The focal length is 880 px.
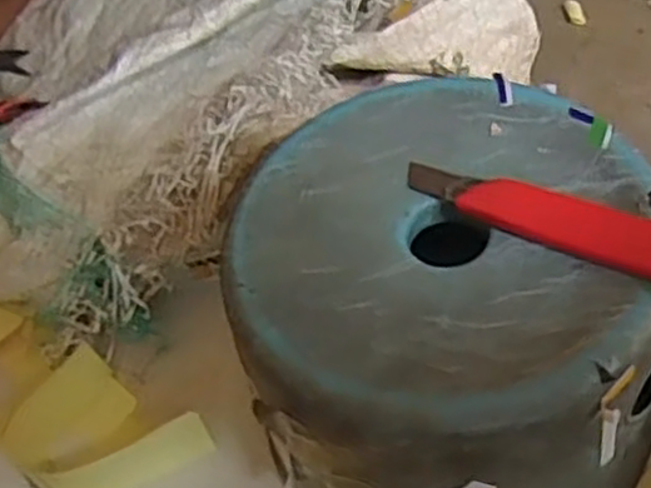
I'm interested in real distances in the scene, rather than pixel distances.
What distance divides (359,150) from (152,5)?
30.3 centimetres

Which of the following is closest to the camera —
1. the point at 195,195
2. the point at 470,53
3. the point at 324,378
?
the point at 324,378

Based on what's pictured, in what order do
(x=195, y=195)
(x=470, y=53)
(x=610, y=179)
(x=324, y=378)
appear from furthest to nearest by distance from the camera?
(x=470, y=53) > (x=195, y=195) > (x=610, y=179) > (x=324, y=378)

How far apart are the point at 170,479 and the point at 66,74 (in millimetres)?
334

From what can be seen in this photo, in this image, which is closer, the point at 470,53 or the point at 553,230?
the point at 553,230

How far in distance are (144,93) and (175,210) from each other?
11.1 centimetres

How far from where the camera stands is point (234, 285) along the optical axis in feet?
1.44

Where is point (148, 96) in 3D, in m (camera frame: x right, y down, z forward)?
(-0.121, -0.103, 0.655)

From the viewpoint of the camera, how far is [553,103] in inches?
18.86

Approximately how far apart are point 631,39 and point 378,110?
0.57 metres

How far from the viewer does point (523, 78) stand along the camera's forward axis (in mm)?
788

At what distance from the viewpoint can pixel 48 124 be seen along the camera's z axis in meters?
0.63

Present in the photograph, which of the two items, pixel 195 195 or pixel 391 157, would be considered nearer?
pixel 391 157

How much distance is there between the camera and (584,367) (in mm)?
376

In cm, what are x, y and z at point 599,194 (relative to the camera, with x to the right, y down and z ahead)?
(14.0, -2.6, 44.1)

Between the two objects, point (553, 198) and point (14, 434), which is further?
point (14, 434)

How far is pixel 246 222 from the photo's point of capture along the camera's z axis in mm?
462

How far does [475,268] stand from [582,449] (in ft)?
0.34

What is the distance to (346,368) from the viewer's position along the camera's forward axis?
39.6cm

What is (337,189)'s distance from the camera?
1.551 feet

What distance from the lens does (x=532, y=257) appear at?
424 millimetres

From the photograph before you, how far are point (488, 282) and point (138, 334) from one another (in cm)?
28.2

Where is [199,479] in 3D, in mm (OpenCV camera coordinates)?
(-76, 145, 556)
